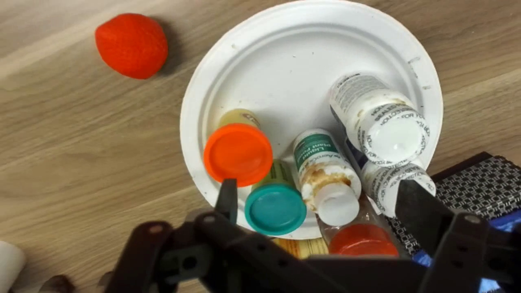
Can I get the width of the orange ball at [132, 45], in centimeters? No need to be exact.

5cm

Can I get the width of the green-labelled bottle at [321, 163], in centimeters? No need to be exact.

4cm

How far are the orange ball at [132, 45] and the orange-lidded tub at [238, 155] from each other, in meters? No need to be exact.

0.10m

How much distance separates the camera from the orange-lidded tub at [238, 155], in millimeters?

217mm

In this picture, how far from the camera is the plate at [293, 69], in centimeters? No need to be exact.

24cm

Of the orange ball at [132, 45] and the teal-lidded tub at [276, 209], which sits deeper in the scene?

The teal-lidded tub

